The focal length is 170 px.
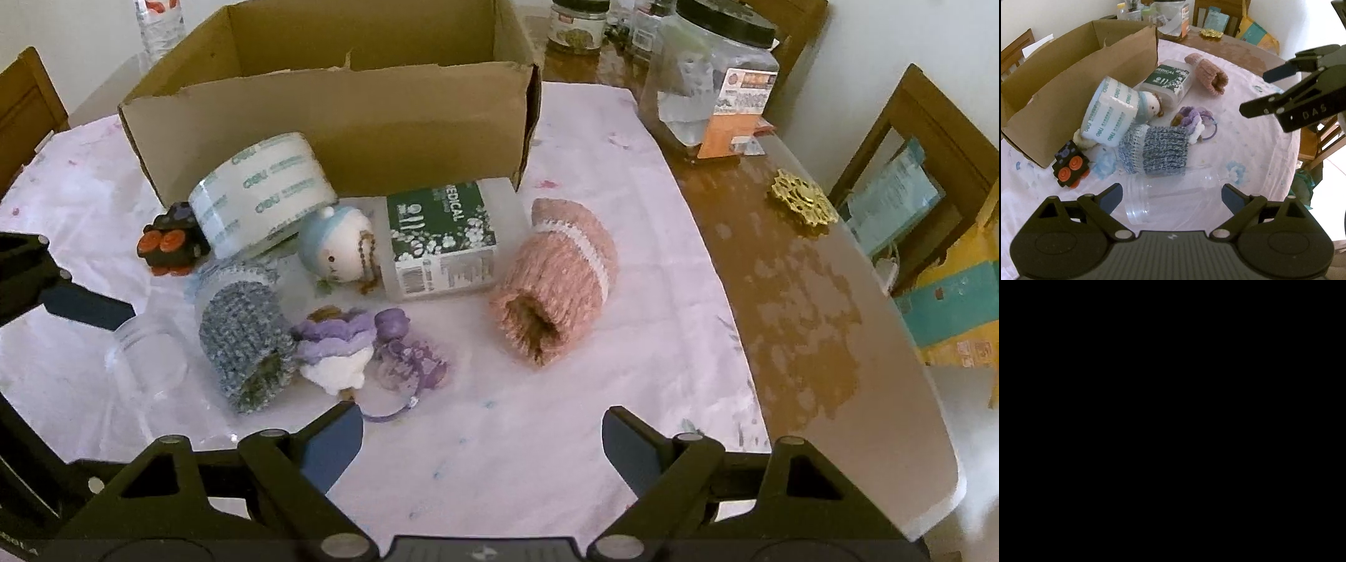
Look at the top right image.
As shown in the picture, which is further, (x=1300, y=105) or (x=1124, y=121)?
(x=1124, y=121)

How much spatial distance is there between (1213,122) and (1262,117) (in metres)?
0.093

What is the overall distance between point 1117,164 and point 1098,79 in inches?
4.93

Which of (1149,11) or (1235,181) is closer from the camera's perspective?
(1235,181)

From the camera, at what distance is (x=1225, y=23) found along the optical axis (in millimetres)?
735

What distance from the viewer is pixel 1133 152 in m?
0.171

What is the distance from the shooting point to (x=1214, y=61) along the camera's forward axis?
346mm

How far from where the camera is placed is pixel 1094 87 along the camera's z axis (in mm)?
216

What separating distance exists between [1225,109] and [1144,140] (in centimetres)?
15.3

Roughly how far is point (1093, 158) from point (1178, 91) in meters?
0.155

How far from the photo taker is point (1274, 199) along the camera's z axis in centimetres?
17.6

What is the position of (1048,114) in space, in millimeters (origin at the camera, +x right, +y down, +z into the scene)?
(-161, -35, 169)

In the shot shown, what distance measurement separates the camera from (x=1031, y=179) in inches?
7.52

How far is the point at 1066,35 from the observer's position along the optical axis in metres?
0.272

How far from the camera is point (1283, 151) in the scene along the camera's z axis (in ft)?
0.700

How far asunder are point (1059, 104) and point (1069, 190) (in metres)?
0.117

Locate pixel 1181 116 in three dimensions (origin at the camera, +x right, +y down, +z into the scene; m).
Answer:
(0.010, -0.029, 0.205)

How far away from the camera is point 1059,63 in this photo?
11.95 inches

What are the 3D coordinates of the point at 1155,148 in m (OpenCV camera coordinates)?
(-0.019, 0.009, 0.173)

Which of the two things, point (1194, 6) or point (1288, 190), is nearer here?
point (1288, 190)

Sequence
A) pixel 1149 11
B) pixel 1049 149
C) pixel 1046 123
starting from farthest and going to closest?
1. pixel 1149 11
2. pixel 1049 149
3. pixel 1046 123

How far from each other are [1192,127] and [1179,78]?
0.297 ft

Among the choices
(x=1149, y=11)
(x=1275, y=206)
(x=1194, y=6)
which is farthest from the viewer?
(x=1194, y=6)
